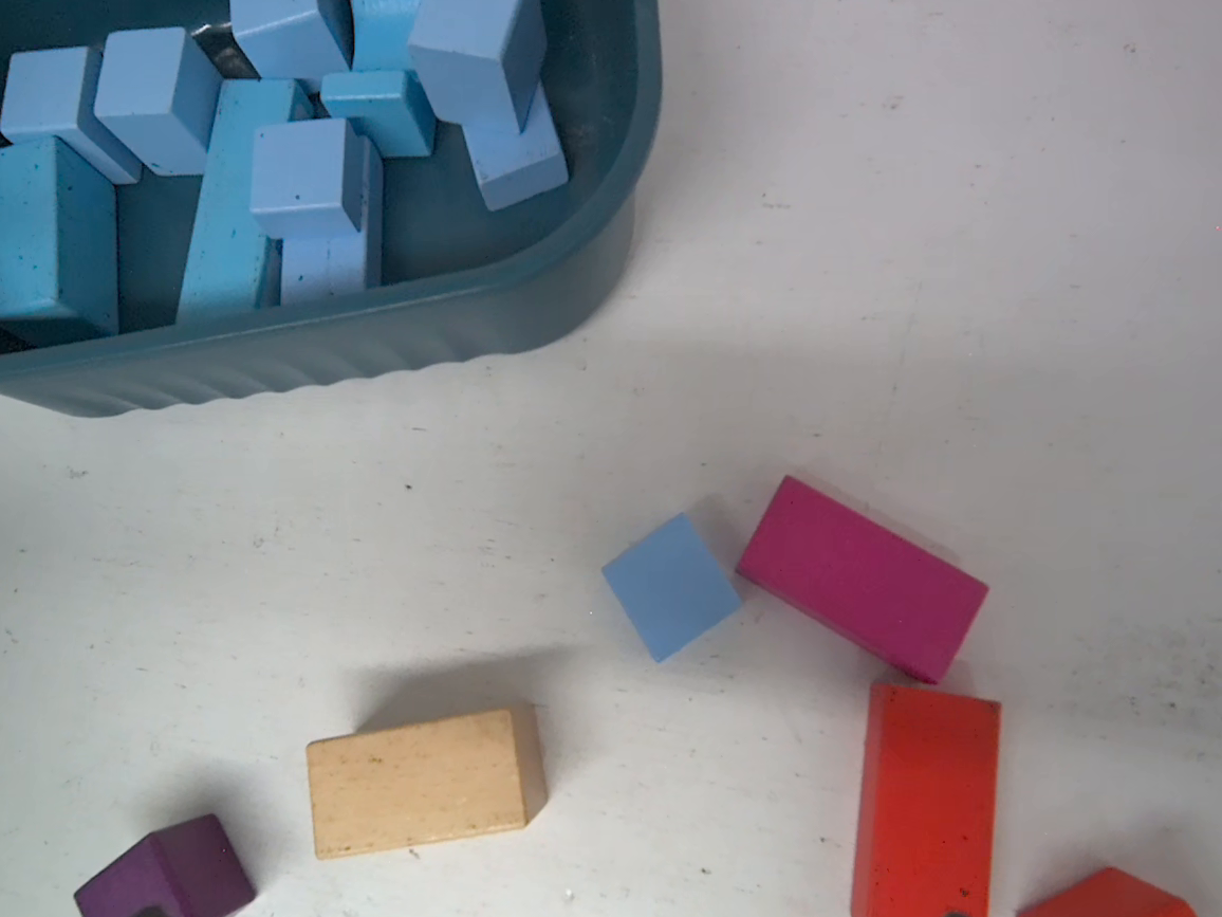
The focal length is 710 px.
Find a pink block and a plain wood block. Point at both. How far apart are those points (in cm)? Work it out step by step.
Pink block: at (849, 571), depth ≈ 19.6 cm
Plain wood block: at (426, 783), depth ≈ 19.1 cm
Difference across the image ≈ 12.7 cm
Depth difference = 19.6 - 19.1 = 0.5 cm
Total distance = √(difference across the image² + depth difference²) = √(12.7² + 0.5²) = 12.7 cm
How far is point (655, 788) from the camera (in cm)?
21.0
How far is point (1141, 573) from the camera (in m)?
0.199
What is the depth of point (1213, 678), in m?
0.193
